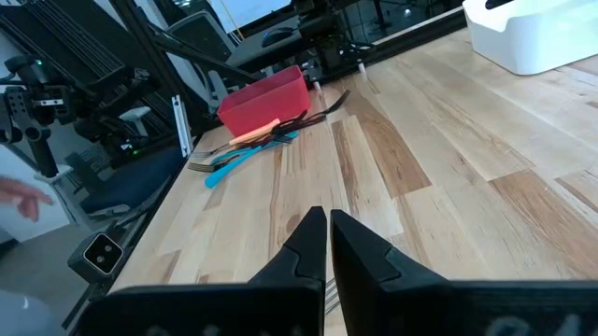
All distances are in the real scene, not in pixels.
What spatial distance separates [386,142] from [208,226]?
26.5 cm

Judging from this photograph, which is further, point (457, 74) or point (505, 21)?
point (457, 74)

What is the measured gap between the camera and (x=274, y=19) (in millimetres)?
3284

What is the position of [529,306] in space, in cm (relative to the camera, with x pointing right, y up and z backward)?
(2.7, -1.7, -3.6)

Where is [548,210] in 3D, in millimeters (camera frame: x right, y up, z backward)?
(192, -34, -235)

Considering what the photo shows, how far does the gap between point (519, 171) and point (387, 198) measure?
4.83 inches

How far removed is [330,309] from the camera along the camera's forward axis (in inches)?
9.44

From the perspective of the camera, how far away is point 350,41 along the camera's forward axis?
716 millimetres

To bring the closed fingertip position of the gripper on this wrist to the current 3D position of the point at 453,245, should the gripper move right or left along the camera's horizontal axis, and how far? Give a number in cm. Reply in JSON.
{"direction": "right", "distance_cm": 10.9}

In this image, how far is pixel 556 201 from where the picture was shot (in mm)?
240

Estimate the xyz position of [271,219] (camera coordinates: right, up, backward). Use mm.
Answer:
(-40, -63, -365)

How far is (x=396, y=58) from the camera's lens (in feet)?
2.177

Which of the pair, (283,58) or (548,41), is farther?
(283,58)

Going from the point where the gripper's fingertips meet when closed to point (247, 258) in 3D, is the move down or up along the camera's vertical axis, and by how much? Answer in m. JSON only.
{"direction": "down", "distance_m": 0.079}

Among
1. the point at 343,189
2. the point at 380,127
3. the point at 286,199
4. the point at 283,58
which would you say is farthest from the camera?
the point at 283,58

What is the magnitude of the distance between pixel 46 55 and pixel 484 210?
3102 millimetres

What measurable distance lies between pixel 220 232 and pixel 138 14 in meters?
0.521

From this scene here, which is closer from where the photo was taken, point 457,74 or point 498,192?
point 498,192

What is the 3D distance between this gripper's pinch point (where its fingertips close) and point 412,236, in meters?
0.183

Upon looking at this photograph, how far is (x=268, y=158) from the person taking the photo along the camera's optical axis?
0.506 m

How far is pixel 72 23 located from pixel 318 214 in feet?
10.477

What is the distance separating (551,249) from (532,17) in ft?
1.038

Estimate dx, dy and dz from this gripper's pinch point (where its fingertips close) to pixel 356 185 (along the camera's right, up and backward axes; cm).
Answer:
(5.0, -0.3, -24.7)

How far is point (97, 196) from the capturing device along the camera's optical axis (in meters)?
1.617

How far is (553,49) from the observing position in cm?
38.5

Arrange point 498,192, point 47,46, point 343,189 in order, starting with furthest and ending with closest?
point 47,46
point 343,189
point 498,192

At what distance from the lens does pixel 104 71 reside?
261.3 centimetres
